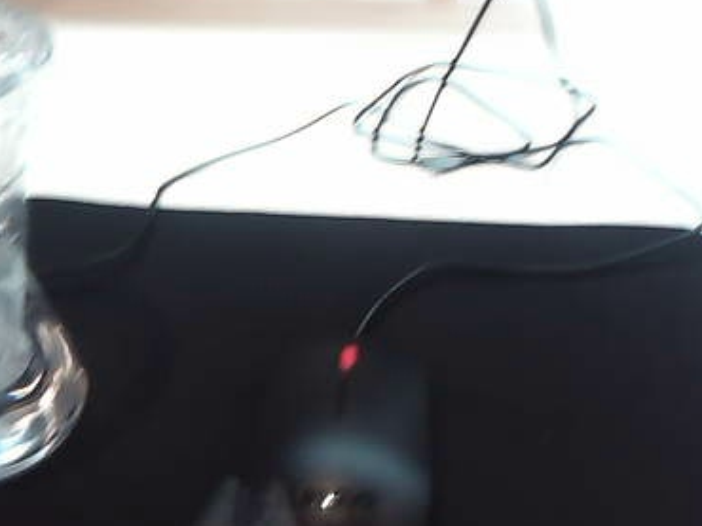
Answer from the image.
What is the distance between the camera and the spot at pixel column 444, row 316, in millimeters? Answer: The spot at pixel column 444, row 316 sits about 363 millimeters away.
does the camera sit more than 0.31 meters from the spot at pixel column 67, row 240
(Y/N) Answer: Y.
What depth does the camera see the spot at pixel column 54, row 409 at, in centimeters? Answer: 30.6 centimeters, roughly.
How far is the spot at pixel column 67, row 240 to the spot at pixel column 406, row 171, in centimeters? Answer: That's roughly 17.8 centimeters.
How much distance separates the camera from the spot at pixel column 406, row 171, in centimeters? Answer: Approximately 46.4 centimeters.
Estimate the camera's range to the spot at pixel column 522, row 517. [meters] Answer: It's about 0.286 meters away.
